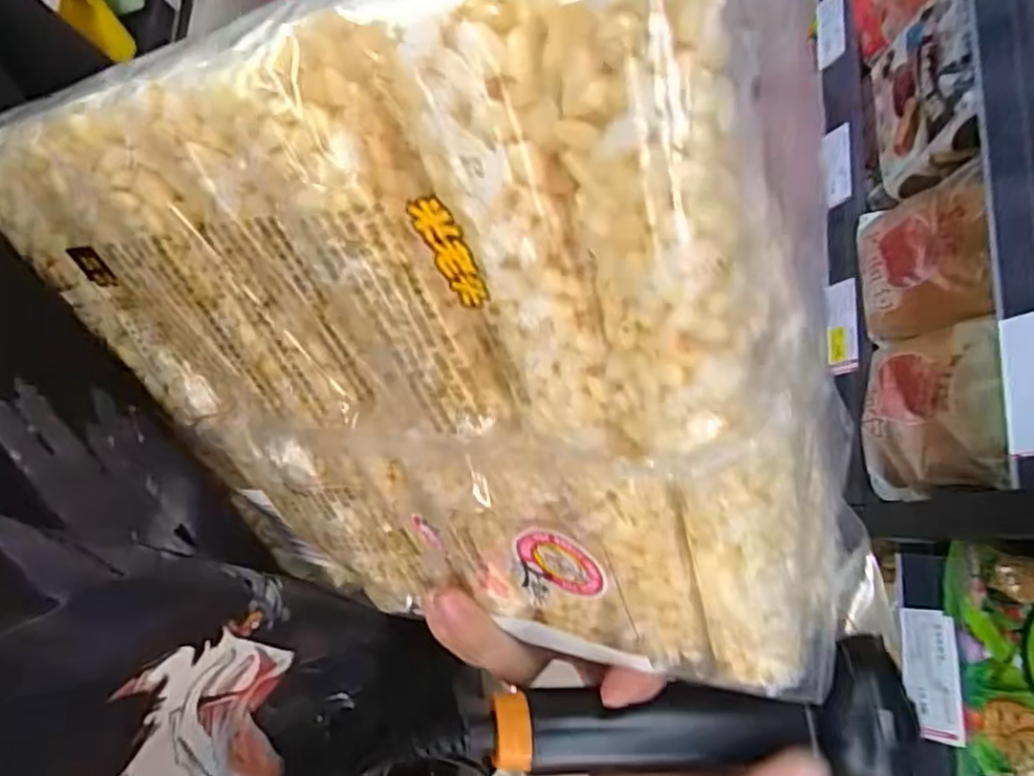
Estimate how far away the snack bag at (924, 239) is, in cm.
64.8
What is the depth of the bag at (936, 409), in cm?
61.5
